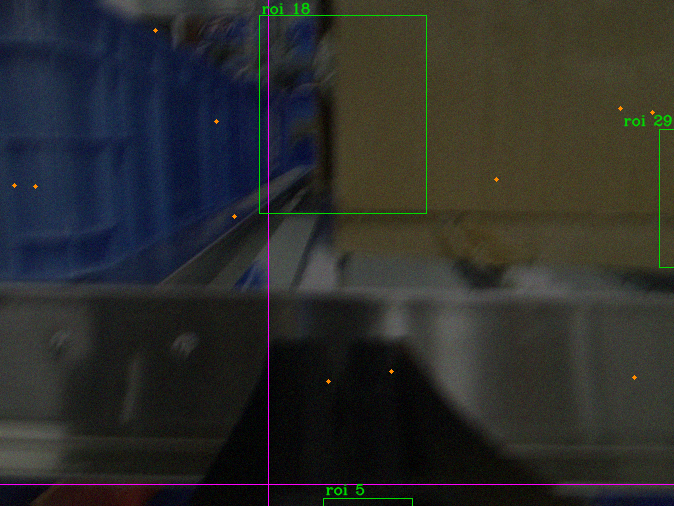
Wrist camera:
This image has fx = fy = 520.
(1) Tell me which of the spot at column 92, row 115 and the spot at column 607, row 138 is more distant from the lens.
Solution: The spot at column 607, row 138
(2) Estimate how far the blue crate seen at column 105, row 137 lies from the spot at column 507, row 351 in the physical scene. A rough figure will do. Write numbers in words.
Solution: Twenty-six centimetres
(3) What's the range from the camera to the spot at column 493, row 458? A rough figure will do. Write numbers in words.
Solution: Seven centimetres
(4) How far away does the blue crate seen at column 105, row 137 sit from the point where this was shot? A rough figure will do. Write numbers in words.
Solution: Thirty-two centimetres
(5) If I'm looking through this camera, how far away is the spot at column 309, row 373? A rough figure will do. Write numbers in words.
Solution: Ten centimetres
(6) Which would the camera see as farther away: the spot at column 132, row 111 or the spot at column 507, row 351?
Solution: The spot at column 132, row 111
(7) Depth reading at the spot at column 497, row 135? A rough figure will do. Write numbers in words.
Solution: Thirty-seven centimetres
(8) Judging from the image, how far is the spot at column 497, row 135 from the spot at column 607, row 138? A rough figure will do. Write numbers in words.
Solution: Seven centimetres
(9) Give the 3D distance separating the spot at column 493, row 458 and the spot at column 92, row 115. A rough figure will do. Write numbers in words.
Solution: Thirty-one centimetres
